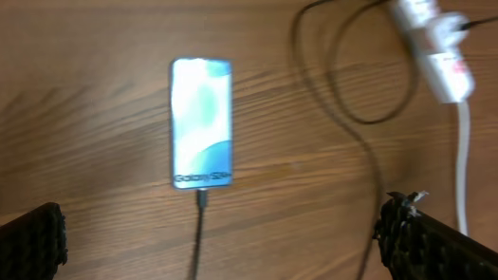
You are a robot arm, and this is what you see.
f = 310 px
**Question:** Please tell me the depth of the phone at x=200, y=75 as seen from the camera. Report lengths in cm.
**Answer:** 37.9 cm

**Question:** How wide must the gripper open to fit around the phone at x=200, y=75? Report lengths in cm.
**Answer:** 7.6 cm

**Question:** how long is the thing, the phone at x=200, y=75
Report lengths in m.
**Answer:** 0.159 m

